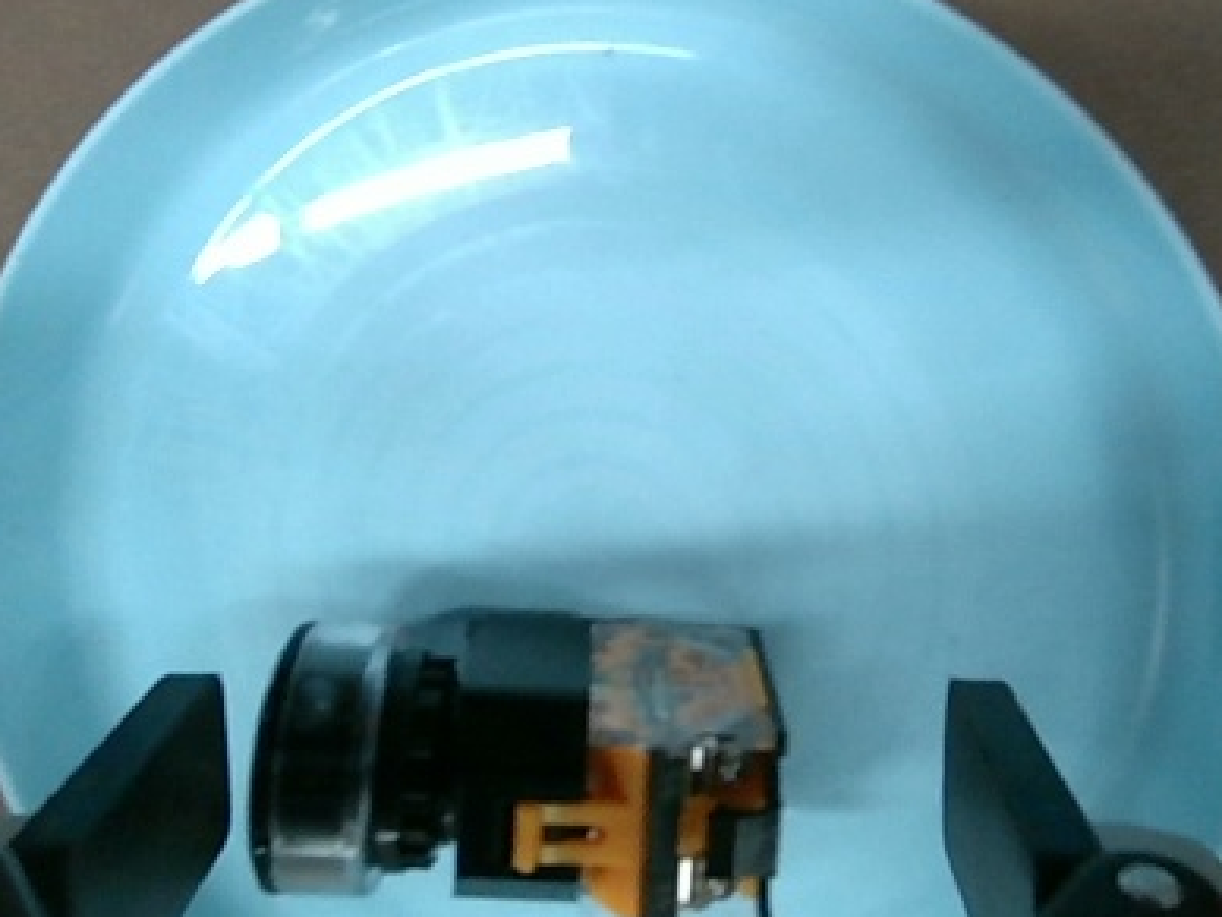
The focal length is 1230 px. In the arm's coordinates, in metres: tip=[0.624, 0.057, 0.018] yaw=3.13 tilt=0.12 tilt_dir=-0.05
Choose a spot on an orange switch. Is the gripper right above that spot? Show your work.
Orange switch: at (559, 779)
Where the gripper would land: (585, 746)
Offset right in the picture ≈ -0.001 m
Offset up in the picture ≈ 0.001 m
Picture right, in the arm's axes = (cos(yaw), sin(yaw)) = (cos(3.13), sin(3.13)) = (-1.000, 0.012)
Picture up, in the arm's axes = (-sin(yaw), cos(yaw)) = (-0.012, -1.000)
Move = offset right × picture right + offset up × picture up = -0.001 × (-1.000, 0.012) + 0.001 × (-0.012, -1.000) = (0.001, -0.001) m
Target = tip + move = (0.624, 0.057) + (0.001, -0.001) = (0.625, 0.056) m
Length of the move = √(0.001² + (-0.001)²) = 0.001 m
Lined up (within 0.02 m)? 0.001 < 0.02, so yes
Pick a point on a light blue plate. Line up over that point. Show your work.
Light blue plate: at (590, 212)
Where the gripper would land: (585, 746)
Offset right in the picture ≈ -0.001 m
Offset up in the picture ≈ 0.071 m
Picture right, in the arm's axes = (cos(yaw), sin(yaw)) = (cos(3.13), sin(3.13)) = (-1.000, 0.012)
Picture up, in the arm's axes = (-sin(yaw), cos(yaw)) = (-0.012, -1.000)
Move = offset right × picture right + offset up × picture up = -0.001 × (-1.000, 0.012) + 0.071 × (-0.012, -1.000) = (0.000, -0.071) m
Target = tip + move = (0.624, 0.057) + (0.000, -0.071) = (0.624, -0.014) m
Length of the move = √(0.000² + (-0.071)²) = 0.071 m
Lined up already (within 0.02 m)? 0.071 ≥ 0.02, so no
